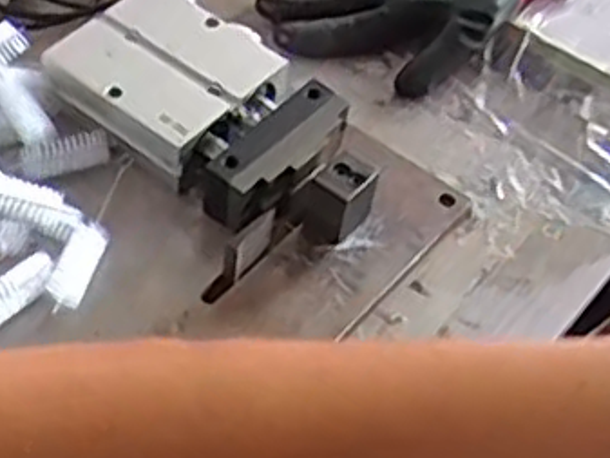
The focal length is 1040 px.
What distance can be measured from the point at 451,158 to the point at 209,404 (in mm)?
457

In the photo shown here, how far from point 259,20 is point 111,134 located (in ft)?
0.517

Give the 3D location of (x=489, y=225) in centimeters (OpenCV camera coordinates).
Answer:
(10.9, -0.2, 63.1)

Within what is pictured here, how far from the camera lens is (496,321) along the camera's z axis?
589 millimetres

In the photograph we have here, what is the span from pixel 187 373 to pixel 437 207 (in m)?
0.398

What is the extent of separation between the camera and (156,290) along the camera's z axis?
1.822 feet

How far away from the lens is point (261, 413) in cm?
23.2

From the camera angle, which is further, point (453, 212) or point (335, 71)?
point (335, 71)

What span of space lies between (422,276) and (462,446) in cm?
37.6

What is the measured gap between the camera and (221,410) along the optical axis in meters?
0.232

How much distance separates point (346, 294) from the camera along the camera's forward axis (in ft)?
1.884

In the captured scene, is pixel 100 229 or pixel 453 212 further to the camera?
pixel 453 212

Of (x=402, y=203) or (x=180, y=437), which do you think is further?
(x=402, y=203)

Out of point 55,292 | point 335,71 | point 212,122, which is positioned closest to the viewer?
point 55,292

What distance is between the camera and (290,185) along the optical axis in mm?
579

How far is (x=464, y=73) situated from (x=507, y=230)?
0.411 feet

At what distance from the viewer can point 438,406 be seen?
0.231m

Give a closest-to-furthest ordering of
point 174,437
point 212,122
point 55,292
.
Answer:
point 174,437, point 55,292, point 212,122

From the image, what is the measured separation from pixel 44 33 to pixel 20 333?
0.262 metres

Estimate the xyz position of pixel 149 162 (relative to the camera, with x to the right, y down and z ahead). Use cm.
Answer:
(-9.1, -3.9, 60.4)

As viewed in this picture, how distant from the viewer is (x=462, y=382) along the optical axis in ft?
0.769

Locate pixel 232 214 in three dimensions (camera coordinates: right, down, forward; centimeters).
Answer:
(-4.0, -0.8, 58.0)

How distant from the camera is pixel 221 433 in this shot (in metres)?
0.231
